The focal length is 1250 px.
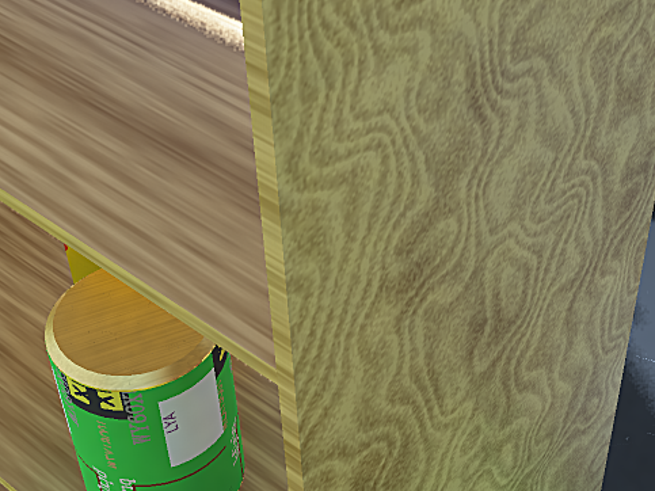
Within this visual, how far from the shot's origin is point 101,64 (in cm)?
45.4

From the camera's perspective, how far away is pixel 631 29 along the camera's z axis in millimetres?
410

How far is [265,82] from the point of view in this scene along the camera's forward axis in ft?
0.893

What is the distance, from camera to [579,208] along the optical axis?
0.445 meters

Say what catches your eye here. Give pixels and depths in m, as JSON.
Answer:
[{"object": "can", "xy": [145, 408], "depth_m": 0.500}]

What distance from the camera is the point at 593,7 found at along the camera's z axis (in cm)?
38.0

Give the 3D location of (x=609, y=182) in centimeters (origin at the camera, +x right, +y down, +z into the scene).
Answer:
(10.4, -2.3, 45.6)

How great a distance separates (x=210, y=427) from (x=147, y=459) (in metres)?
0.029

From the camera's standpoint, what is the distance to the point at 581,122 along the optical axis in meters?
0.412

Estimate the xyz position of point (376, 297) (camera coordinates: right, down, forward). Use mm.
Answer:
(14, 15, 355)

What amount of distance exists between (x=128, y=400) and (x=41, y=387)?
0.154 meters

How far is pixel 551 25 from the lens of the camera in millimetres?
364

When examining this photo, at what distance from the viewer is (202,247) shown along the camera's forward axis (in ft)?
1.249

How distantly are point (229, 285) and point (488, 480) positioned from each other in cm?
18.0
